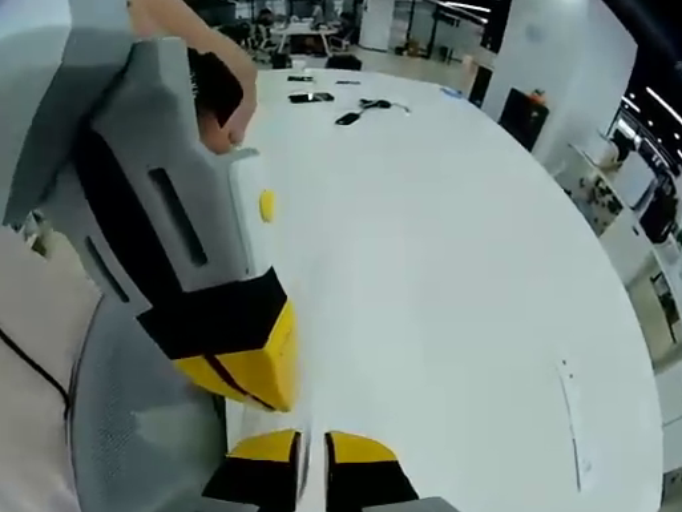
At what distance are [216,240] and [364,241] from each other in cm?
44.2

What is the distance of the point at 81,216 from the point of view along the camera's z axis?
6.2 centimetres

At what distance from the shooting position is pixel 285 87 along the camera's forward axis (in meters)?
1.037

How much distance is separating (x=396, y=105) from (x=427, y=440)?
43.41 inches

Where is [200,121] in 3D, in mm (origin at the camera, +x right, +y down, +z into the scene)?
(-34, -35, 59)

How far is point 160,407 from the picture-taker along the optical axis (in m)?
0.236

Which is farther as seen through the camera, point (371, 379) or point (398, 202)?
point (398, 202)

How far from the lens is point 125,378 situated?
0.212 m

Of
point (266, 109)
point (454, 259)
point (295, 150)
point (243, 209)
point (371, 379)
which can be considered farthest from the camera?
point (266, 109)

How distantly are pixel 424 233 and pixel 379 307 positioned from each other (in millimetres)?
201

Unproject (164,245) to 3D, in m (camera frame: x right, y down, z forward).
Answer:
(-0.047, -0.004, 0.065)

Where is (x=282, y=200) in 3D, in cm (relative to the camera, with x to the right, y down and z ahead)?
(-11.3, -11.2, 54.2)

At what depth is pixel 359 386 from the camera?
33.7cm

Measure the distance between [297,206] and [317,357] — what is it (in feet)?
0.968

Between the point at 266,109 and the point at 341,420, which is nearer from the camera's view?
the point at 341,420

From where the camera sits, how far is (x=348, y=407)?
1.042 ft

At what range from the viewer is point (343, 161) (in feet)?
2.158

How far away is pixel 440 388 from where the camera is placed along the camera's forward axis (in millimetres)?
346

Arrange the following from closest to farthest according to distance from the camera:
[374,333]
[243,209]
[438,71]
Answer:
[243,209] → [374,333] → [438,71]

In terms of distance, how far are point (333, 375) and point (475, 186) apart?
618mm

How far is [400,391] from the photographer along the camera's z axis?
33.9 cm

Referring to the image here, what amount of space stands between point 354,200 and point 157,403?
0.491 m

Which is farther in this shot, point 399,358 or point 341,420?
point 399,358
